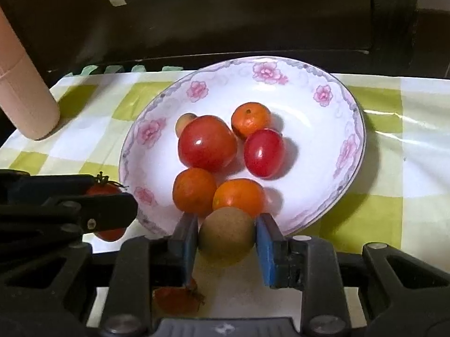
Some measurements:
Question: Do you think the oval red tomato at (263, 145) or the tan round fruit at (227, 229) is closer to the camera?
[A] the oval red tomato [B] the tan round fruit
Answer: B

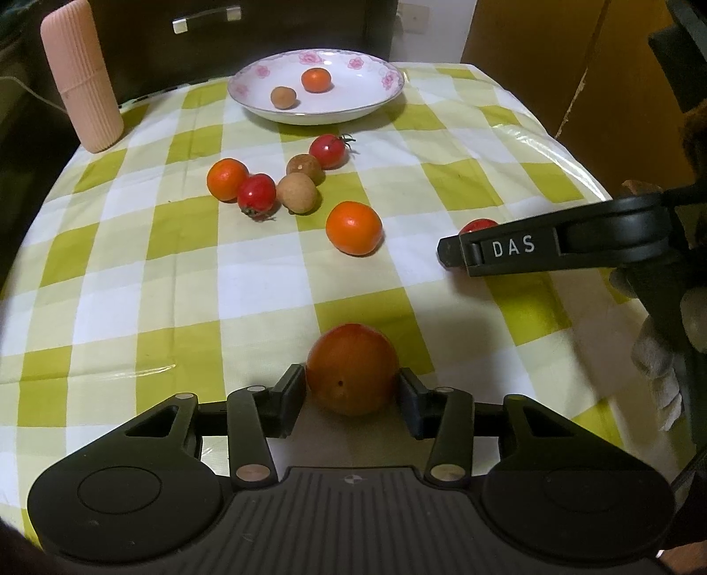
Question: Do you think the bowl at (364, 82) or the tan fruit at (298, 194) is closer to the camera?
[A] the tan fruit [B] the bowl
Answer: A

